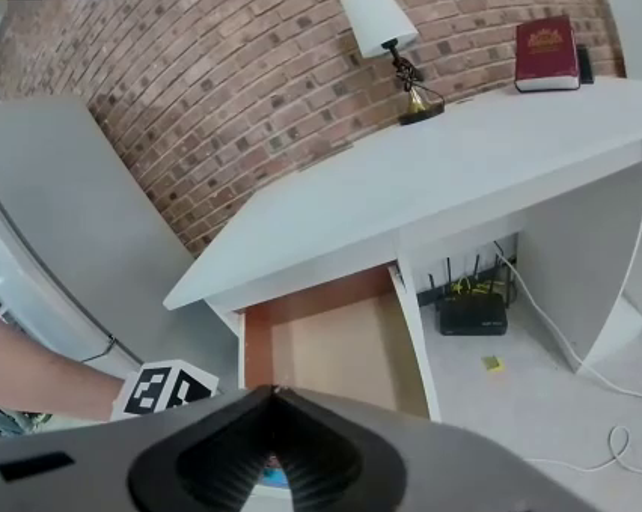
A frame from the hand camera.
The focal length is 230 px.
Operator: Need to know the nearer one: the router or point (x=409, y=187). Write 'none' for anything that's not in the picture.
Robot: point (x=409, y=187)
Operator: Work out how far the desk at (x=452, y=151) is from the camera's viewpoint. Answer in mm. Just the number. Write 'none' for anything that's not in the picture.
Robot: 293
Operator: Point to the drawer. Write 'none' for anything that's not in the picture.
Robot: (x=338, y=342)
